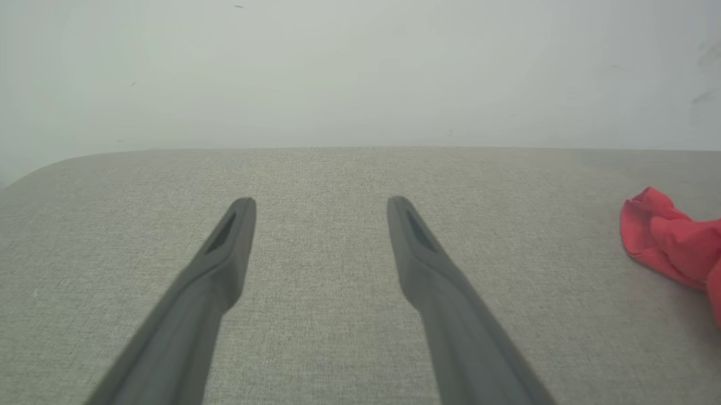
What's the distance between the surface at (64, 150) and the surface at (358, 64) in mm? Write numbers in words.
six hundred eight millimetres

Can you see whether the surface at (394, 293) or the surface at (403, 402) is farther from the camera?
the surface at (394, 293)

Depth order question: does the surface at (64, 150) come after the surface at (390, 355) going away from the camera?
yes

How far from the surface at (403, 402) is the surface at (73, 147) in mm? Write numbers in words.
seven hundred sixty-one millimetres

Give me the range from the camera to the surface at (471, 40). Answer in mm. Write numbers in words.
five hundred fifty-five millimetres

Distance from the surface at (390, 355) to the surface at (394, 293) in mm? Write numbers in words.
forty-three millimetres

